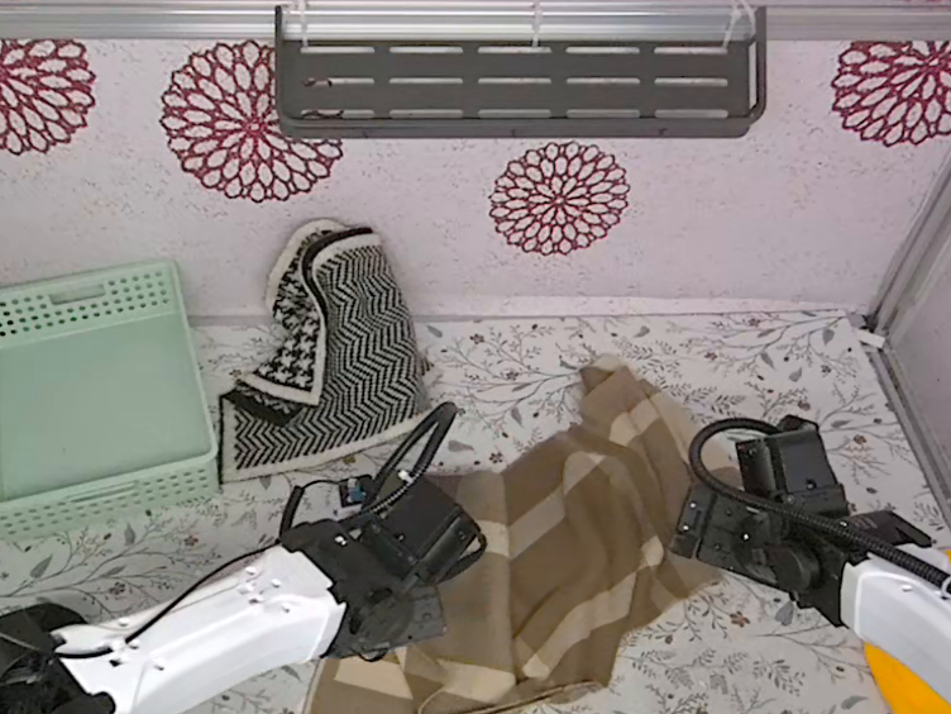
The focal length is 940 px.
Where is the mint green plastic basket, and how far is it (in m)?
(104, 353), 1.231 m
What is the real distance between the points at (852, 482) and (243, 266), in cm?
77.7
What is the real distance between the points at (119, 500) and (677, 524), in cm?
57.9
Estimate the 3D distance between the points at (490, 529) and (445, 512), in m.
0.316
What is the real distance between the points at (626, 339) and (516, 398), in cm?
18.2
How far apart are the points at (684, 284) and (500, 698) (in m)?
0.644
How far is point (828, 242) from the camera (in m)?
1.193
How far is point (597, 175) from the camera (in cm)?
112.6
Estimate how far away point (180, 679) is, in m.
0.504
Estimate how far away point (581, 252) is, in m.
1.214
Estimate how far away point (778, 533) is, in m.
0.714
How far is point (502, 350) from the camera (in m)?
1.216
